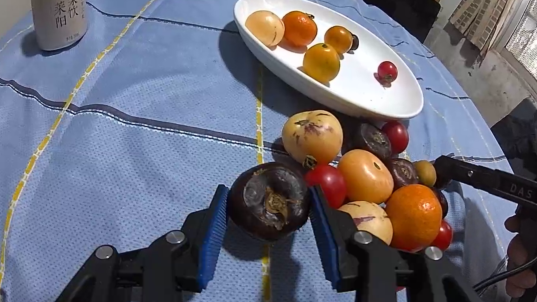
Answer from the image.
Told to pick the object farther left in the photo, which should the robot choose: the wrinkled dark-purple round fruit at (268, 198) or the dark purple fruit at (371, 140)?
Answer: the wrinkled dark-purple round fruit
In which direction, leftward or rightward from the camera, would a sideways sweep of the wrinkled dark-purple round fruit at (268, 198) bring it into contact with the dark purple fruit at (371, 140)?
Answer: rightward
